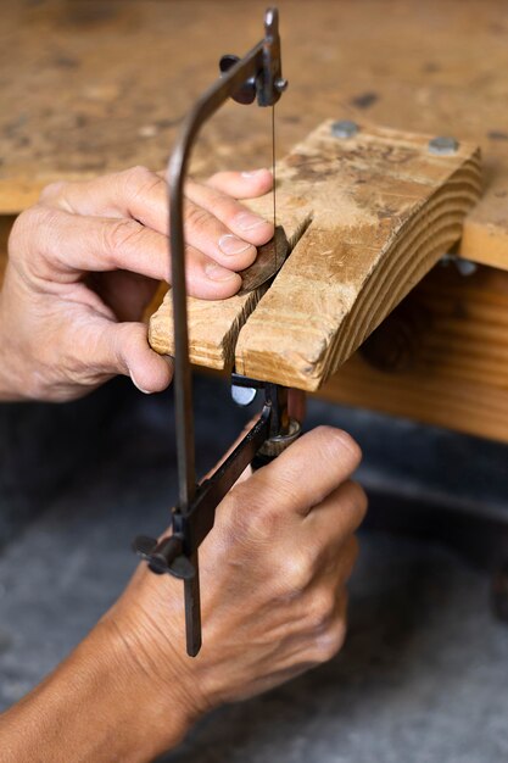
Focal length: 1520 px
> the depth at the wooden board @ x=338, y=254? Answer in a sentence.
The estimated depth of the wooden board @ x=338, y=254 from the camera is 529 mm.
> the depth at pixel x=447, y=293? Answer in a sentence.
The estimated depth of pixel x=447, y=293 from the camera is 639 mm.
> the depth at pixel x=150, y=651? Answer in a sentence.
The estimated depth of pixel x=150, y=651 from the camera is 586 mm.
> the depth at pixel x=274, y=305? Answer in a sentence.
The estimated depth of pixel x=274, y=305 from the camera is 507 mm.
